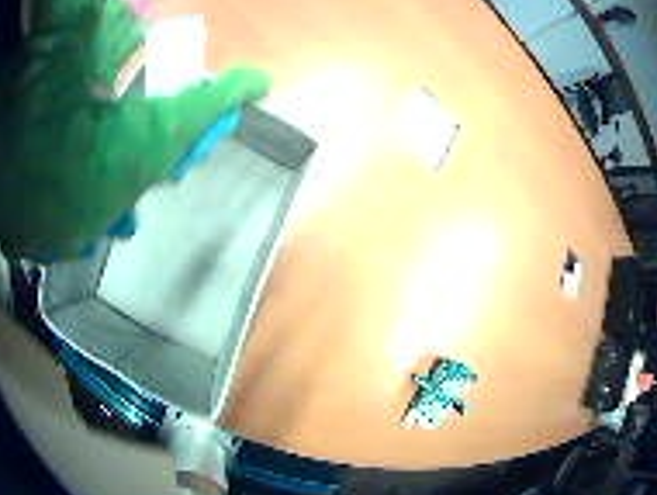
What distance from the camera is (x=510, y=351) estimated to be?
591 mm

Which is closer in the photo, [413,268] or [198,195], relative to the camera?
[198,195]

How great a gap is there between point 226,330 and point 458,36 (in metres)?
0.915

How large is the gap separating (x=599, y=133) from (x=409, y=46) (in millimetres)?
2943

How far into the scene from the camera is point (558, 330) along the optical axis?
66.7 centimetres

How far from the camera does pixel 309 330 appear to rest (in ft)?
1.488

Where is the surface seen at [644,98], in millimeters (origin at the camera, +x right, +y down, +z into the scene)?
(2935, -1213, 892)

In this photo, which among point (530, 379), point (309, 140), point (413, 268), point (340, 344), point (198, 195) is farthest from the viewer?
point (530, 379)

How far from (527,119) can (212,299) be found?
984 mm

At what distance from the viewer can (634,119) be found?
111.0cm

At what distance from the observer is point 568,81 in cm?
141.4

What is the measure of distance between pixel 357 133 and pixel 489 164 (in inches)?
14.87

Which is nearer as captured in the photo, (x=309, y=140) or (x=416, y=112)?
(x=309, y=140)

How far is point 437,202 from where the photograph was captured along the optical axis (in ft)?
1.689

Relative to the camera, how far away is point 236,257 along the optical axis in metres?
0.415

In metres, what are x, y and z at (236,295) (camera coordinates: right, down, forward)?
(-0.143, 0.078, 0.416)

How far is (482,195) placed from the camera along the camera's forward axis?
551 millimetres

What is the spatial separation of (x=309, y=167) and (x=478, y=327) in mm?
544

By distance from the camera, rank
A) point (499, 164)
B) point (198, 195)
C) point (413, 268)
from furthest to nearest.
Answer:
1. point (499, 164)
2. point (413, 268)
3. point (198, 195)

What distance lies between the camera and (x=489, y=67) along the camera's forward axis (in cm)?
55.9

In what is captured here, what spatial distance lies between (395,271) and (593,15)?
269.0 cm

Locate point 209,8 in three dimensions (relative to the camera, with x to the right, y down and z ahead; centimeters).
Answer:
(-28.3, -42.7, 36.6)

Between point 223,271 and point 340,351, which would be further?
point 340,351
